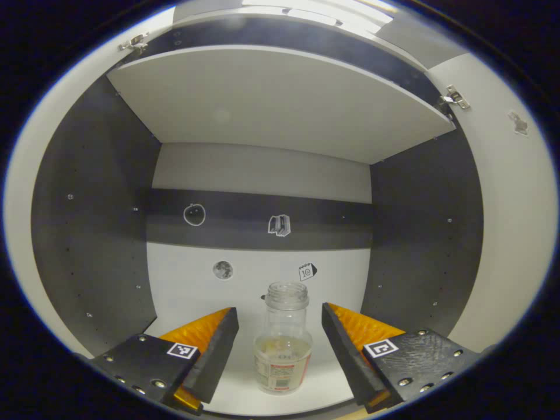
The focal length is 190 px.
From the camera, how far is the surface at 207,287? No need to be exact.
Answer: 0.33m.
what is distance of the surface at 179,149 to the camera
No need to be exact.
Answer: I'd estimate 0.35m.
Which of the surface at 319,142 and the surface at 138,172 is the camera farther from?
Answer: That would be the surface at 319,142.
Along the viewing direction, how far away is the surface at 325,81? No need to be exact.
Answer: Estimated at 0.17m.
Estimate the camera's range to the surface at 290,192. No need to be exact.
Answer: 0.39m.
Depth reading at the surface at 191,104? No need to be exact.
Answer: The camera is 0.22m from the surface at 191,104.
